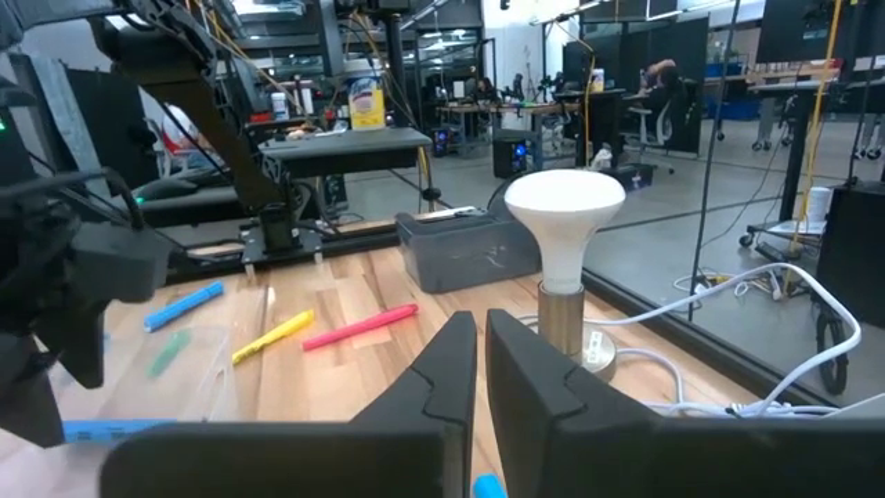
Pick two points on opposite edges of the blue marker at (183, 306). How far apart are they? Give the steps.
Physical span ≈ 11.0 cm
Edges: (145, 326), (223, 287)
Apparent span = sqrt((223 - 145)^2 + (326 - 287)^2) = 87 px
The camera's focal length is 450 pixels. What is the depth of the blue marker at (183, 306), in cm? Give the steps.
Distance from the camera = focal length * physical span / apparent span = 450 * 11.0 / 87 = 56.9 cm
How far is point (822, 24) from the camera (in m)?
2.25
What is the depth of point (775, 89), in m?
2.51
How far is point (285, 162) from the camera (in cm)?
100.1
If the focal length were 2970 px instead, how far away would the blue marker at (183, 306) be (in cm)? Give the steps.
Distance from the camera = focal length * physical span / apparent span = 2970 * 11.0 / 87 = 375.5 cm
